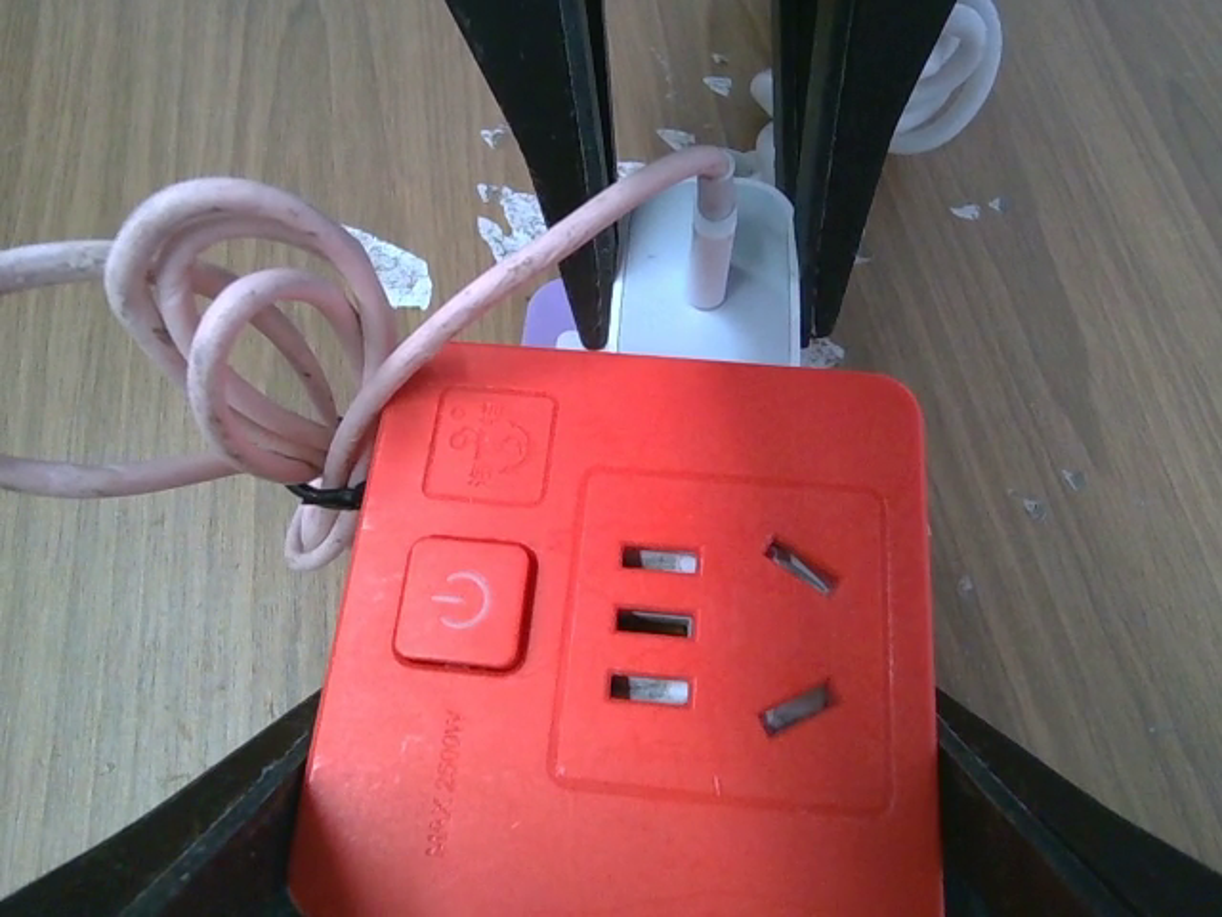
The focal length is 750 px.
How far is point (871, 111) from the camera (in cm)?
9.2
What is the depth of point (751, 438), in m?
0.079
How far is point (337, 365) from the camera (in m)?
0.183
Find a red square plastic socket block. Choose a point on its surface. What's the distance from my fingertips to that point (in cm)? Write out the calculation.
Where the fingertips would meet: pixel (617, 718), depth: about 9.6 cm
Red square plastic socket block: pixel (631, 686), depth: about 7.2 cm
Forward = object depth - fingertip depth = 7.2 - 9.6 = -2.4 cm
Right of the fingertips: about 0.1 cm
Down from the fingertips: about -1.1 cm
Straight-line distance = sqrt(forward^2 + right^2 + down^2) = sqrt((-2.4)^2 + 0.1^2 + (-1.1)^2) = 2.6 cm
